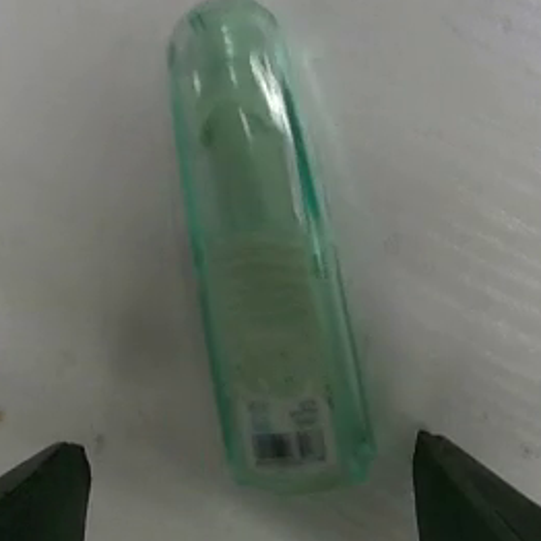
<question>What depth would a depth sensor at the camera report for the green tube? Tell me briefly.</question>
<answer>The green tube sits 14.4 cm from the camera.</answer>
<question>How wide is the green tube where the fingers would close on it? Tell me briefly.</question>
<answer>To grasp the green tube, the gripper must open about 2.4 cm.</answer>
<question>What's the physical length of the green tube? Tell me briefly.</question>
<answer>The physical length of the green tube comes to roughly 8.8 cm.</answer>
